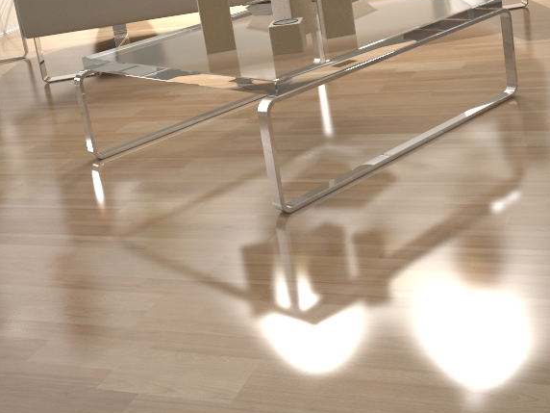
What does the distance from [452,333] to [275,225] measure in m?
0.48

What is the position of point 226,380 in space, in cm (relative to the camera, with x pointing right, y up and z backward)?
(-6, -21, -113)

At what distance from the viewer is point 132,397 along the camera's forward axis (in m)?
1.13

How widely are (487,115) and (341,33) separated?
41cm

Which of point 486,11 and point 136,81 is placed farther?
point 136,81

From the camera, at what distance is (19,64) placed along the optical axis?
3.46 m

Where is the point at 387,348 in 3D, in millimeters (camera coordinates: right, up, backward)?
(146, -178, -1132)

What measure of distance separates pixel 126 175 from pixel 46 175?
0.22 metres

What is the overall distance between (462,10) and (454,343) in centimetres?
96

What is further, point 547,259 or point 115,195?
point 115,195

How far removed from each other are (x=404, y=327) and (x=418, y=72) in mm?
1322

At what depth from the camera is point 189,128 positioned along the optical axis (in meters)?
2.20

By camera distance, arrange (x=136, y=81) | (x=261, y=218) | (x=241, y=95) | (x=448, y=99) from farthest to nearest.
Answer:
(x=136, y=81)
(x=241, y=95)
(x=448, y=99)
(x=261, y=218)

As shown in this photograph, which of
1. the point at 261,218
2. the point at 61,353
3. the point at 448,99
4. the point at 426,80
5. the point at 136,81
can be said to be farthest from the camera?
the point at 136,81

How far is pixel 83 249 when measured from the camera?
5.20 feet

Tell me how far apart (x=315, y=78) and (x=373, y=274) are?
42 cm

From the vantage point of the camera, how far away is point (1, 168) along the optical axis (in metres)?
2.13

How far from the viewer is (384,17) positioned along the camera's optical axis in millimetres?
1890

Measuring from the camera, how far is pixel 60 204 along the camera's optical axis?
5.99ft

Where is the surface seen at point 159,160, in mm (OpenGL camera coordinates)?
(-271, 109, -1995)

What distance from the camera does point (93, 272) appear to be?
1487 mm

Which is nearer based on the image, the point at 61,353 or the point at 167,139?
the point at 61,353

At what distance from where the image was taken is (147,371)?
3.87 ft
